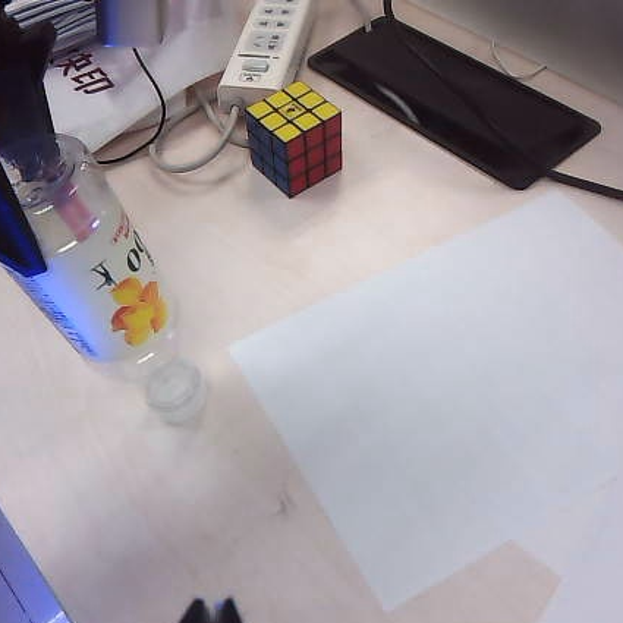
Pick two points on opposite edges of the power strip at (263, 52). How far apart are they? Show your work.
True size ~ 6.2 cm
Edges: (238, 41), (298, 68)
Size in the image = sqrt((298 - 238)**2 + (68 - 41)**2) = 66 px
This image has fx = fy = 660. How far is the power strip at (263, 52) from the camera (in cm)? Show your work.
Distance = focal length * true size / size in the image = 660 * 6.2 / 66 = 62.0 cm
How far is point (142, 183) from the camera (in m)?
0.594
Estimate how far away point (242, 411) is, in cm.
45.5
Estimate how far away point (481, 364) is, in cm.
46.0
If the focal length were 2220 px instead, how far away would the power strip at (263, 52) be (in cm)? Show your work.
Distance = focal length * true size / size in the image = 2220 * 6.2 / 66 = 208.5 cm
